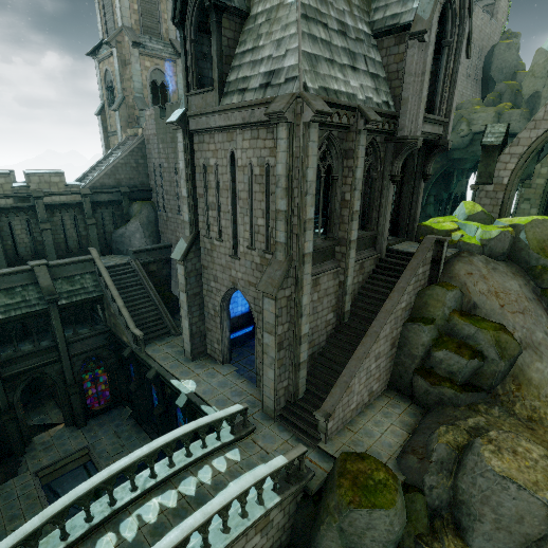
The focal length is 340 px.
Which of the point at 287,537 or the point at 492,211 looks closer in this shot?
the point at 287,537

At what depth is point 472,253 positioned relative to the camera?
18.1 m

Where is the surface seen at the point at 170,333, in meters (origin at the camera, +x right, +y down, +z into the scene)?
(-6.85, 3.99, 22.11)

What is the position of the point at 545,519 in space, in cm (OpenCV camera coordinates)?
(752, 684, 931)

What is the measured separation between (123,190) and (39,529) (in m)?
21.9

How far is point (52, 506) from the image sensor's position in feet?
29.2

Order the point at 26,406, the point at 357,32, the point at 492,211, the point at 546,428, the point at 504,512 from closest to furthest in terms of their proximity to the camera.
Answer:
the point at 504,512 → the point at 546,428 → the point at 357,32 → the point at 492,211 → the point at 26,406

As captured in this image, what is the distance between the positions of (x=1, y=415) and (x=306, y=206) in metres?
21.1

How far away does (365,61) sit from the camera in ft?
48.8

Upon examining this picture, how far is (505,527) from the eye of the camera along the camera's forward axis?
9822mm

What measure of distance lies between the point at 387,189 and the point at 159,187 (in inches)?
691

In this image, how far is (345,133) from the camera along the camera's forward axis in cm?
1409

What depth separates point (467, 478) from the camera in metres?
10.6

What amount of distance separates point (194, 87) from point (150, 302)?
13.7 metres

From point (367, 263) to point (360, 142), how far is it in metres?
6.05

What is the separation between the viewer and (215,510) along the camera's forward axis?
343 inches

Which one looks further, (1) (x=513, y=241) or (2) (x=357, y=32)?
(1) (x=513, y=241)

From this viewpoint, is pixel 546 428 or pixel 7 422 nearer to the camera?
pixel 546 428

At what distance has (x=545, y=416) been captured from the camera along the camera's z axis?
13770 millimetres

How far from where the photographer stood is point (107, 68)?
29.5 meters

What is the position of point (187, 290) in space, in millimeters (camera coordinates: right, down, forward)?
(-4599, 897, 17845)

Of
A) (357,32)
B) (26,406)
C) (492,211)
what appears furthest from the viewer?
(26,406)

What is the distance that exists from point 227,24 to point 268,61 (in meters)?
2.82
